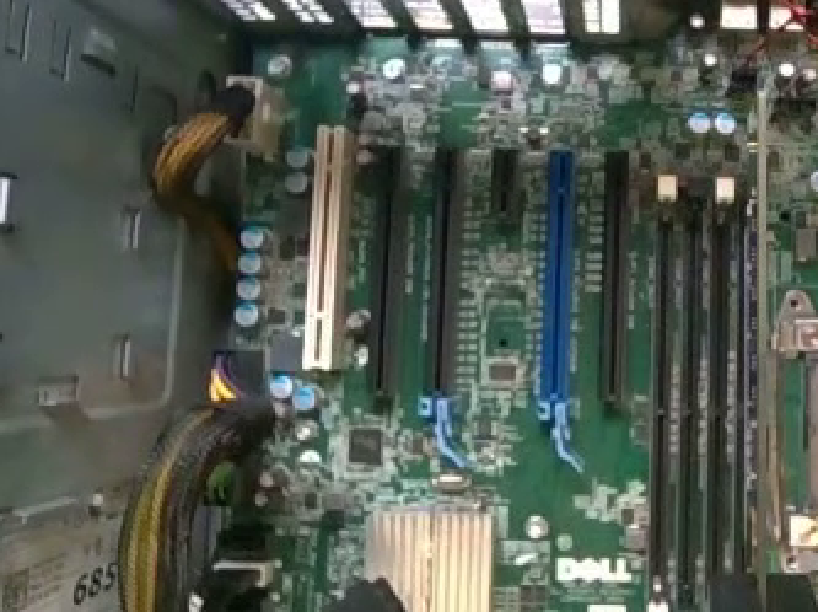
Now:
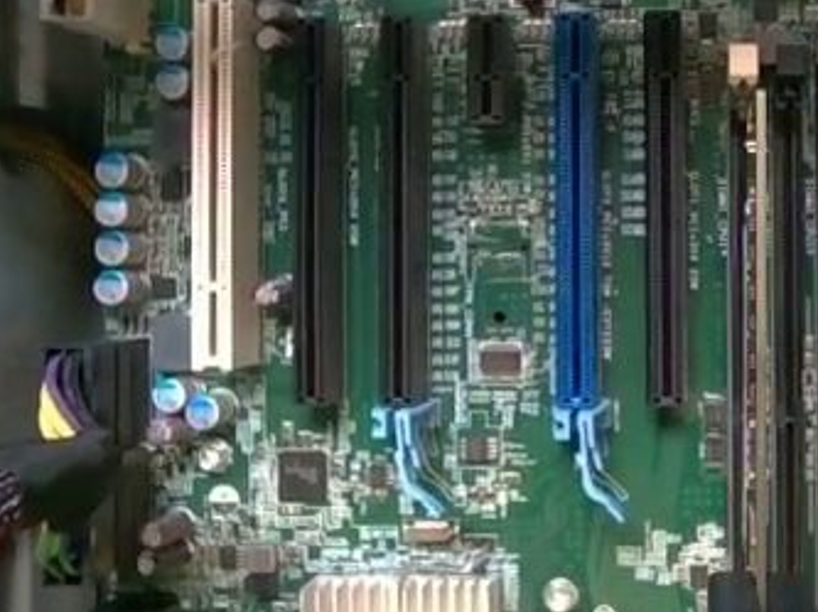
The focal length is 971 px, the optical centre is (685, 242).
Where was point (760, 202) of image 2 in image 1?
[674, 274]
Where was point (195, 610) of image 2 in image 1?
[285, 536]
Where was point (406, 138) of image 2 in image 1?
[450, 225]
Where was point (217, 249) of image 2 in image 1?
[324, 292]
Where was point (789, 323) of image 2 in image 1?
[691, 351]
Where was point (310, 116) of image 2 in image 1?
[388, 208]
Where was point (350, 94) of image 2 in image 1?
[411, 194]
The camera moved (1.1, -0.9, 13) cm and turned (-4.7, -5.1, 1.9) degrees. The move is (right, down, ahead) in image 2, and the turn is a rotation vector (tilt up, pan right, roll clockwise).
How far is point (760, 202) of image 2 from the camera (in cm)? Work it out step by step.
Match in image 1: (674, 274)
Lens distortion: small
Corrected for the turn = (674, 274) rotated by (4.7, 5.1, -1.9) degrees = (760, 193)
Parallax in y = 193 - 202 = -9 px, too small to triangulate
Depth by eye ≈ 22.2 cm
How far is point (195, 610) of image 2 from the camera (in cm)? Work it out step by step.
Match in image 1: (285, 536)
Lens distortion: small
Corrected for the turn = (285, 536) rotated by (4.7, 5.1, -1.9) degrees = (398, 454)
Parallax in x = 398 - 195 = 203 px
Pixels from centre = 398 - 685 = -287 px
Depth = (focal length × move right - pixels from centre × move ahead) / parallax = (971 × 1.1 - (-287) × 13) / 203 = (1068.1 - (-3731)) / 203 = 4799.1 / 203 = 23.6 cm
